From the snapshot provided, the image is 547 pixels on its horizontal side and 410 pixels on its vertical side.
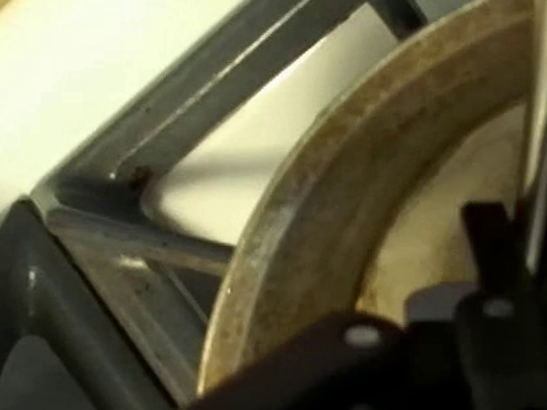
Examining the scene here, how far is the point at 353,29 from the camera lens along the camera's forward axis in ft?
0.817

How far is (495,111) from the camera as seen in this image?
0.185 m

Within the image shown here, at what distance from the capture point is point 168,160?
268 millimetres

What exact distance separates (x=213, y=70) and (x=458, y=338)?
151mm

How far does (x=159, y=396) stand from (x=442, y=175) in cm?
10.9

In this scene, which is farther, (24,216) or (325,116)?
(24,216)

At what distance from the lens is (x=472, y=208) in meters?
0.165

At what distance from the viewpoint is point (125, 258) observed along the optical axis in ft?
0.852

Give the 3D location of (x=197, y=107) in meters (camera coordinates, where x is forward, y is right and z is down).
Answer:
(0.259, -0.020, -0.026)

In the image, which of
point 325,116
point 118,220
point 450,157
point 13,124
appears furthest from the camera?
point 13,124

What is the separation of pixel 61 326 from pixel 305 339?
0.527 feet

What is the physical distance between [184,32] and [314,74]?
3.7cm

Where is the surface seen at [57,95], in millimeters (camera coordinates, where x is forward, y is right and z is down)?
(274, -60, -31)

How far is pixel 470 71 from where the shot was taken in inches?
6.34

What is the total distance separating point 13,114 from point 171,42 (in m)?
0.052

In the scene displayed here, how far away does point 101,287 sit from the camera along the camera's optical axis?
0.263m

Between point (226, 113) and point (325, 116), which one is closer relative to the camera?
point (325, 116)

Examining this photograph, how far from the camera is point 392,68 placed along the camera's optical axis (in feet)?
0.499

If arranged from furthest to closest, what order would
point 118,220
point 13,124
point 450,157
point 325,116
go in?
1. point 13,124
2. point 118,220
3. point 450,157
4. point 325,116

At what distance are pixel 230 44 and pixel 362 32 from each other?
35 mm

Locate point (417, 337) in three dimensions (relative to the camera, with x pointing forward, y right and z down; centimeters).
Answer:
(12.8, 1.9, 1.8)

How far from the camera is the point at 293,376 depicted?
112 mm
